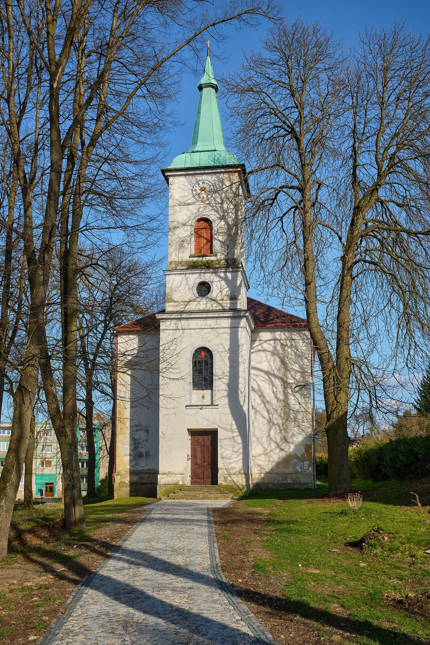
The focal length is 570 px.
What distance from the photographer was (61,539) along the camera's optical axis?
1226cm

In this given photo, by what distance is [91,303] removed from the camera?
1324 cm

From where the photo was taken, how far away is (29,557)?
10984 millimetres

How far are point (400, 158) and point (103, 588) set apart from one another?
50.3ft

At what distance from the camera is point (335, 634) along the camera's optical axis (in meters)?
6.53

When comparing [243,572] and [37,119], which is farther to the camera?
[37,119]

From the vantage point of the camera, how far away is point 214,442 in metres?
22.3

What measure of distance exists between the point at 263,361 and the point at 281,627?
18185mm

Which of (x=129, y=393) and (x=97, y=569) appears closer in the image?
(x=97, y=569)

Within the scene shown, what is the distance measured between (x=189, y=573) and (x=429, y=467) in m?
12.2

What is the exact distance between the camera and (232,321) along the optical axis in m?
22.4

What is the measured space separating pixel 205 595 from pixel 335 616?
1.88 meters

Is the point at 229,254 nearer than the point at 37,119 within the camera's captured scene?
No

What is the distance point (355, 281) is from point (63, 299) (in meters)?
9.93

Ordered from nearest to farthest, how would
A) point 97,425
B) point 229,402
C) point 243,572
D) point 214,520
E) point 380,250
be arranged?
point 243,572, point 214,520, point 380,250, point 229,402, point 97,425

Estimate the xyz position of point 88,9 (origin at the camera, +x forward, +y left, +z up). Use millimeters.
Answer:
(12078, 2688, 6638)

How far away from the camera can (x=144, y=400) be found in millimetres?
23953

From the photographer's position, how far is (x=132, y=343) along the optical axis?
25.0 metres

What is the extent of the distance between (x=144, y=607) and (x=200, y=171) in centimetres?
1897

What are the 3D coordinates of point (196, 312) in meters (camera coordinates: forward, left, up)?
(22.55, 0.73, 0.38)

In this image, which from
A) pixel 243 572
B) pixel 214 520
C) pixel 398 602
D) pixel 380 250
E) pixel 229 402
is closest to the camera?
pixel 398 602

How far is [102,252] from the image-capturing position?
42.3 ft

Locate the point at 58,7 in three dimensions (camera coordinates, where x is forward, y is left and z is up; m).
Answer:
(12.12, 3.34, 6.72)
